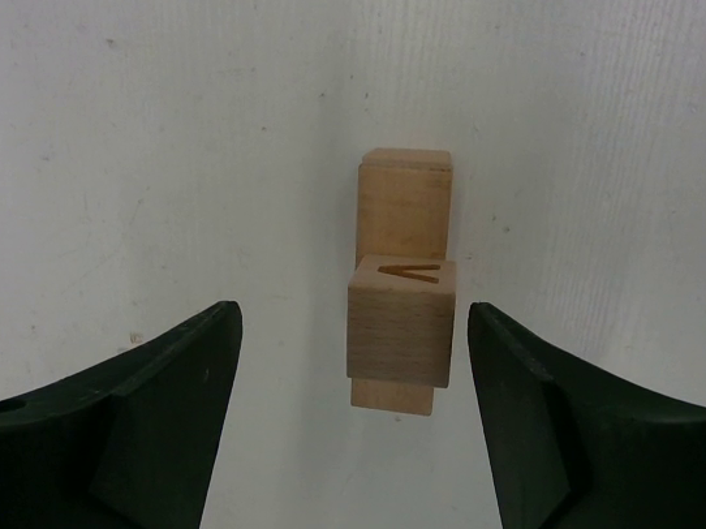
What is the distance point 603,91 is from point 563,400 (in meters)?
0.141

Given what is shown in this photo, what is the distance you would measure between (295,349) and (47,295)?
0.124m

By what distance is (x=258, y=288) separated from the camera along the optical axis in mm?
226

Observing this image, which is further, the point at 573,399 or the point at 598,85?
the point at 598,85

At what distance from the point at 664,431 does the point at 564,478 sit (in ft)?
0.101

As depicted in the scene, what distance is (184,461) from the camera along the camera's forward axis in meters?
0.111

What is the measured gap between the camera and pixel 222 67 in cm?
19.9

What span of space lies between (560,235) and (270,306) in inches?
4.96

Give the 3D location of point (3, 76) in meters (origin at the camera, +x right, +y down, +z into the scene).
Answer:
(-0.148, -0.080, 0.219)

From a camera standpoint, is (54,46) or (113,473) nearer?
(113,473)

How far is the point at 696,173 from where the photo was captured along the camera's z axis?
7.01 inches

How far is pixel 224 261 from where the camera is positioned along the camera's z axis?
0.225 m

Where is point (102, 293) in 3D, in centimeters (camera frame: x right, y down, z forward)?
(-11.7, 1.4, 24.2)

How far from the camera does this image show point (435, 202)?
15.8 centimetres

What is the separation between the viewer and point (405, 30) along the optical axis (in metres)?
0.183

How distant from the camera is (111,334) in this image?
0.249 metres

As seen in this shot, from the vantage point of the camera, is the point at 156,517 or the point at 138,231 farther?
the point at 138,231

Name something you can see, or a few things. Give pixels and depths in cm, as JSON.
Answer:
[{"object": "small cube", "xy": [401, 319], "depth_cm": 14.3}, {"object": "long bar", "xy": [405, 198], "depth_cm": 15.9}]
